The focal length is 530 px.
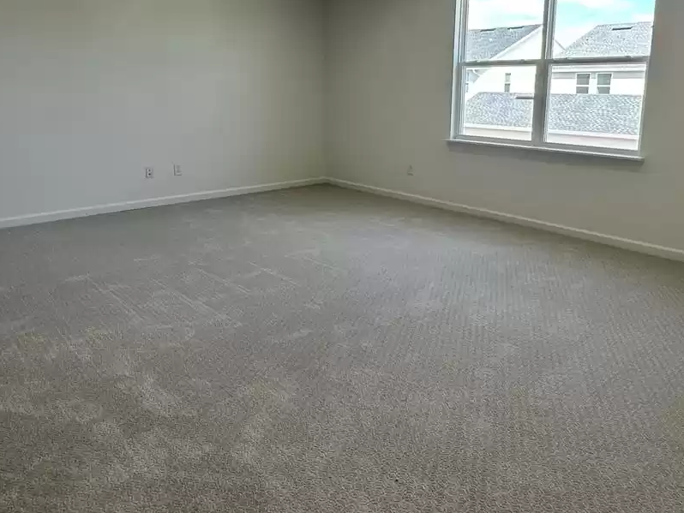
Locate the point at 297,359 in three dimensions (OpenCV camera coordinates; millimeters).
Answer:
(-204, 441, 2545)

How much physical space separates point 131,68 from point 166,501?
440 centimetres

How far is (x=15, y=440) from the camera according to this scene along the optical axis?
2016 mm

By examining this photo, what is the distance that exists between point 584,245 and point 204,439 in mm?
3392

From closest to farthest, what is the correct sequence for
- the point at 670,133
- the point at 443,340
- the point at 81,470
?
the point at 81,470 → the point at 443,340 → the point at 670,133

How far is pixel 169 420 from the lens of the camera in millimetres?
2127

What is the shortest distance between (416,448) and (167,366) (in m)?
1.17

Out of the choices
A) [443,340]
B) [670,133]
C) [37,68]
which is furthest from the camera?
[37,68]

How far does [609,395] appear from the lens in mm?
2279

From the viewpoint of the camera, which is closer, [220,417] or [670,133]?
[220,417]

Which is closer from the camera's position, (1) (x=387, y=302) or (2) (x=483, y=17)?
(1) (x=387, y=302)

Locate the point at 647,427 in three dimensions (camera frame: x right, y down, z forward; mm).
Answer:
(1138, 610, 2083)

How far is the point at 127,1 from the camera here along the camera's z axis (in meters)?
4.77

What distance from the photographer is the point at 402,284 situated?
11.3 ft

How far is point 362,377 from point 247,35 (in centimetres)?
453

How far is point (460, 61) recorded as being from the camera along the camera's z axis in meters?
4.94

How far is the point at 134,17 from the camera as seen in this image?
191 inches

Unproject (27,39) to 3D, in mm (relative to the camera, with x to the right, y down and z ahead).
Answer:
(-2714, -1902, 4389)

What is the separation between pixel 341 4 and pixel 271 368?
4.86 meters

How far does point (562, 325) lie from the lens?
9.44 feet

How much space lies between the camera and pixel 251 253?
13.1 feet

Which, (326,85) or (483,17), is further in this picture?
(326,85)

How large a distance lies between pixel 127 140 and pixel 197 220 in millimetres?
1152
